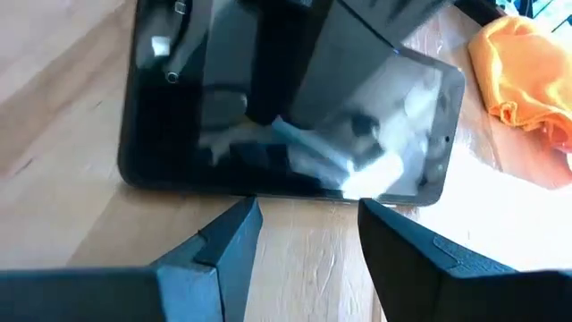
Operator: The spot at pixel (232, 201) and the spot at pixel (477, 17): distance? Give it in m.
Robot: around 0.396 metres
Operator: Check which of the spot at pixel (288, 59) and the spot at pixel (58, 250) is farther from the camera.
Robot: the spot at pixel (288, 59)
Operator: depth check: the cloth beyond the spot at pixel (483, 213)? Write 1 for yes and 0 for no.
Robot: 1
